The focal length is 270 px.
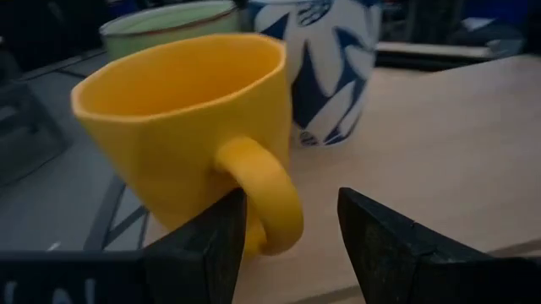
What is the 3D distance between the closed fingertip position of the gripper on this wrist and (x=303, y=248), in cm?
5.1

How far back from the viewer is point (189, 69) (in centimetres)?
14.5

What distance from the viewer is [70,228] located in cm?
151.5

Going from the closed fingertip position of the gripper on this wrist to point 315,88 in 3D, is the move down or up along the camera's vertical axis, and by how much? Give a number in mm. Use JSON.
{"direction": "up", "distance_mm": 61}

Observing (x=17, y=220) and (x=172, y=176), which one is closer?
(x=172, y=176)

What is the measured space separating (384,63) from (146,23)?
0.622m

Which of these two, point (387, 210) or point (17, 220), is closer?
point (387, 210)

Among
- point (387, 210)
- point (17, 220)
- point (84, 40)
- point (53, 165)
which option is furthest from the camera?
point (84, 40)

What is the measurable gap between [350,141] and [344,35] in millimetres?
89

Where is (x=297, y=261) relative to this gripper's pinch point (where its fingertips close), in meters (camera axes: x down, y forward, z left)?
(0.037, 0.034, -0.003)

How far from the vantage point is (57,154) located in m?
2.106

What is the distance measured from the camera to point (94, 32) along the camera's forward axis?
3641mm

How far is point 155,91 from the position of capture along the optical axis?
139 millimetres

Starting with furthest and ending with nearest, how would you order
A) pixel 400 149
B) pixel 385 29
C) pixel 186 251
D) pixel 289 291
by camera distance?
pixel 385 29 > pixel 400 149 > pixel 289 291 > pixel 186 251

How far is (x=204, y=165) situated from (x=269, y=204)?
2.7 cm

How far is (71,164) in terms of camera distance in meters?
1.998

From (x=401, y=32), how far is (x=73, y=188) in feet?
10.652

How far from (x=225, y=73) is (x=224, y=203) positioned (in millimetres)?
82

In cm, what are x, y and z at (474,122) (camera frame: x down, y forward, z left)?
(-2.6, 21.8, -16.3)

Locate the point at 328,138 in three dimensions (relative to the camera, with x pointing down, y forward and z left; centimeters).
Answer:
(-1.2, 20.5, -4.2)

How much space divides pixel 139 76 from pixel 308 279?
0.129m

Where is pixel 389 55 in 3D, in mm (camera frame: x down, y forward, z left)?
(-253, 693, -298)

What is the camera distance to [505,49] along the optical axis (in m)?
0.601

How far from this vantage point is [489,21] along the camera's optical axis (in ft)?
6.977

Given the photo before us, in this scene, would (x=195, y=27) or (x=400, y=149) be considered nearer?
(x=195, y=27)

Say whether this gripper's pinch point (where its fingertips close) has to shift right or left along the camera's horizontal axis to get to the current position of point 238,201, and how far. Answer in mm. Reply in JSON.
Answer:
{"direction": "left", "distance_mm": 21}

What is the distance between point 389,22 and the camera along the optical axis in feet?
9.755
